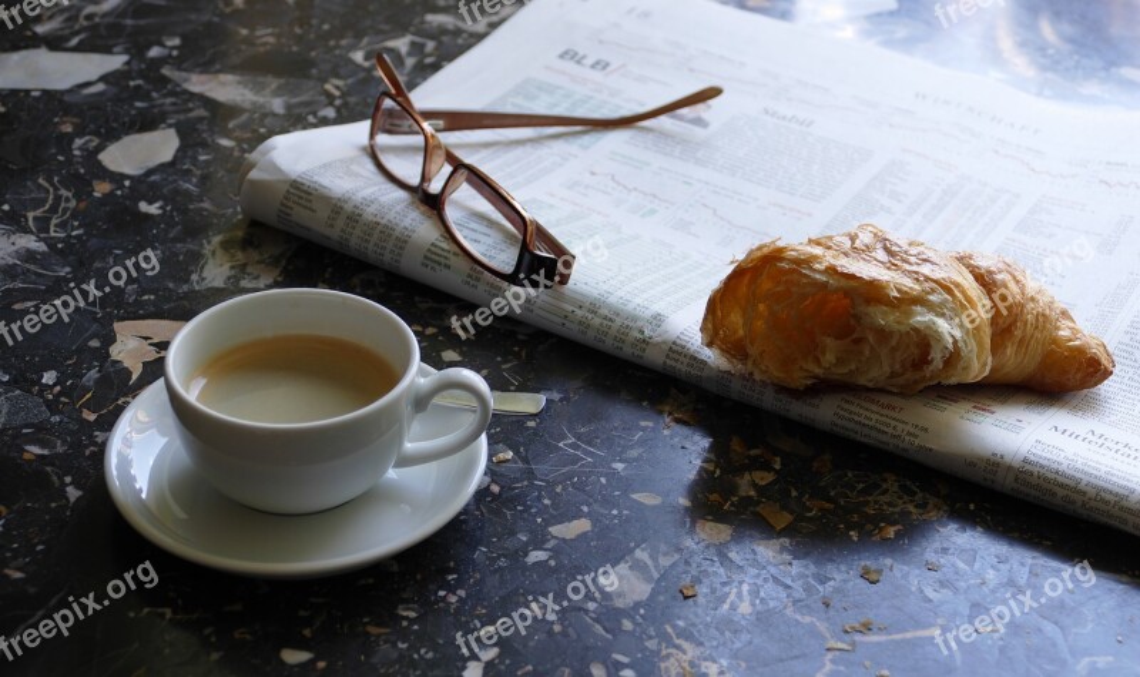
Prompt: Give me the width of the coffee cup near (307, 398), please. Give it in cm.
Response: ~7.5cm.

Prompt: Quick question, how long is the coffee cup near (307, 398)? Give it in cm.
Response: ~10.9cm.

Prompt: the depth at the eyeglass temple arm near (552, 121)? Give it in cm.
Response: ~84.7cm.

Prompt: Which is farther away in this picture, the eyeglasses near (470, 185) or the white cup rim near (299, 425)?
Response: The eyeglasses.

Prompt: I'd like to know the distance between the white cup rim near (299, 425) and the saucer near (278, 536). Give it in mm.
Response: ~46mm.

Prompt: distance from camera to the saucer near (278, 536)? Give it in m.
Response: ~0.584m.

